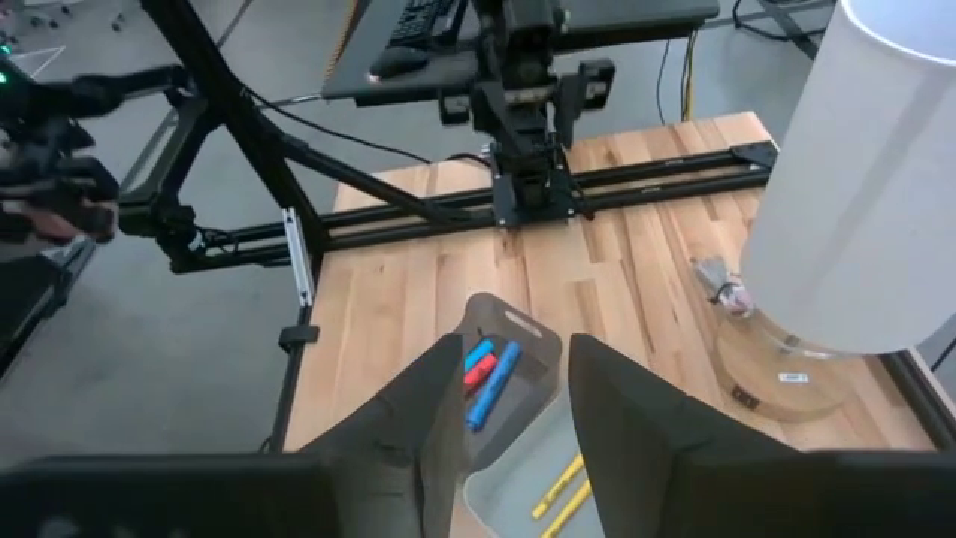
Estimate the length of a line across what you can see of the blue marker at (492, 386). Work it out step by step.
Real span ≈ 12.2 cm
Endpoints: (470, 429), (516, 344)
Span in pixels = √((516 − 470)² + (429 − 344)²) = 97 px
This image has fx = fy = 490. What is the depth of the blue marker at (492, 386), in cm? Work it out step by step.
Depth = focal length × real span / span in pixels = 490 × 12.2 / 97 = 61.6 cm
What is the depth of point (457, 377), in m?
0.085
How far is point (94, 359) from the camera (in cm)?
185.6
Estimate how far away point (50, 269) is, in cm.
209.6
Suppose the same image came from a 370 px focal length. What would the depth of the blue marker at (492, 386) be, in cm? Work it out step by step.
Depth = focal length × real span / span in pixels = 370 × 12.2 / 97 = 46.5 cm
